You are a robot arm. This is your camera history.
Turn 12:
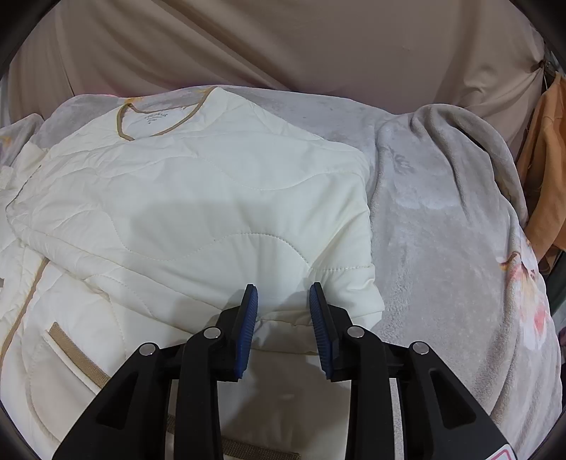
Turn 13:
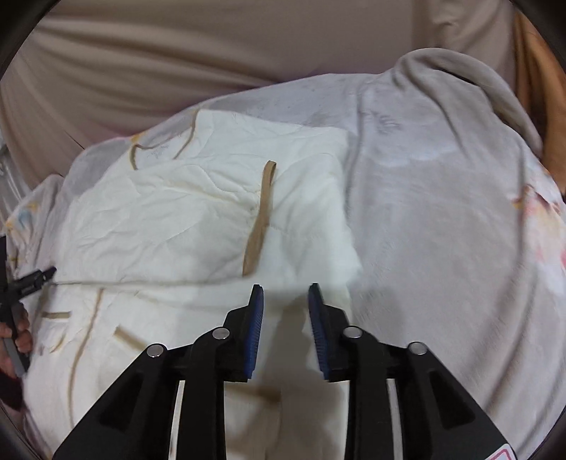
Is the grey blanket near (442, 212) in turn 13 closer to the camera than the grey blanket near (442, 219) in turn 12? yes
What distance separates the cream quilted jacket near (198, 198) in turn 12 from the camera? 13.6 cm
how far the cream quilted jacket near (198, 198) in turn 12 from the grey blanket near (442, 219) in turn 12 25.7 cm
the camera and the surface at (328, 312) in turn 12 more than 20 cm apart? no
